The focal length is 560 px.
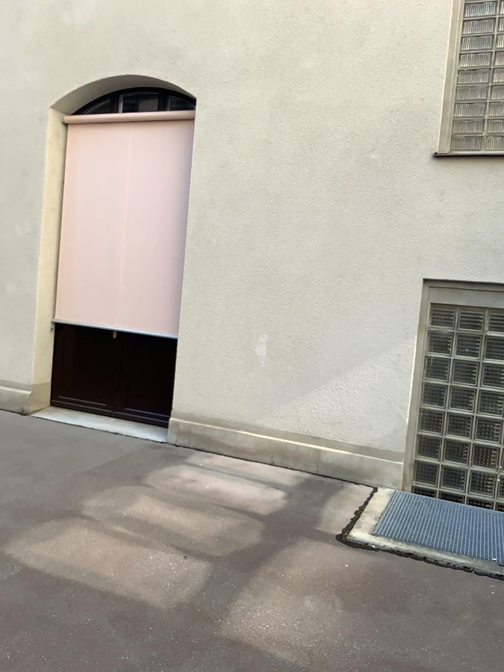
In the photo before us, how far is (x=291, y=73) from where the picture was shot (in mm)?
4715

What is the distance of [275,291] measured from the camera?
15.8 feet

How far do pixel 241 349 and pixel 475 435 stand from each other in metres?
2.02

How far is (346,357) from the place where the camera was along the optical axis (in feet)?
15.1

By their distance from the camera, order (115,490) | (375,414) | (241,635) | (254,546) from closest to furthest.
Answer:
(241,635) → (254,546) → (115,490) → (375,414)

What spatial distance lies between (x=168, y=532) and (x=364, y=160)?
3150 millimetres

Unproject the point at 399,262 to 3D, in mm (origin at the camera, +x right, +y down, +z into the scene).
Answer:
(1146, -562, 4430)

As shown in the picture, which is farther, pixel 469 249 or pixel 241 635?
pixel 469 249

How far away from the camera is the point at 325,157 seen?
462 cm

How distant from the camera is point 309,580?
289 cm

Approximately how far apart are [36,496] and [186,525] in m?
1.05

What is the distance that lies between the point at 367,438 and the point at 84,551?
2407 millimetres

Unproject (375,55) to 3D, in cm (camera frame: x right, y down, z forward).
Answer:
(97, -220, 446)

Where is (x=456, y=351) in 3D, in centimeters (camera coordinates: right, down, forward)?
(158, 14, 437)

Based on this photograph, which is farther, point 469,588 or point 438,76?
point 438,76

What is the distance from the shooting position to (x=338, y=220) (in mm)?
4598

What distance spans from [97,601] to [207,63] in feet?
14.3

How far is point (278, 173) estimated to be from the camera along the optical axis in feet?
15.7

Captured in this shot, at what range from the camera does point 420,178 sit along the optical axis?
4355 mm

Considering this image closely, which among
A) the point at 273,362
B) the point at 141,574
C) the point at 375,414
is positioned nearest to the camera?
the point at 141,574

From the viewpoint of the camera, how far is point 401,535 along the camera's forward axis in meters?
3.50

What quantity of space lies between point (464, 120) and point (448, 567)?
3153mm
